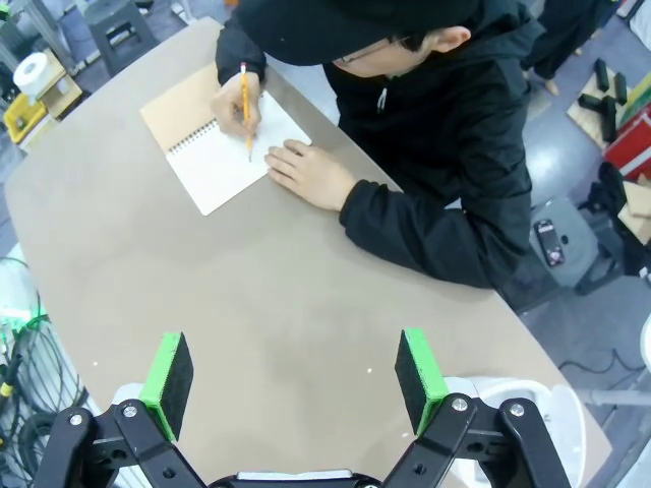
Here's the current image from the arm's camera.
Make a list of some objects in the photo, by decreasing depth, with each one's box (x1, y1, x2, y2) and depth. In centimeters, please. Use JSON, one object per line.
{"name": "gray stool", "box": [83, 0, 158, 76], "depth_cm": 135.4}
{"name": "gray stool", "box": [530, 198, 599, 288], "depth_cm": 103.6}
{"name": "black smartphone", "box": [534, 220, 565, 267], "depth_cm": 103.5}
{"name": "spiral notebook", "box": [140, 64, 311, 216], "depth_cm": 57.1}
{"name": "white plastic container", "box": [451, 377, 586, 488], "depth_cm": 31.7}

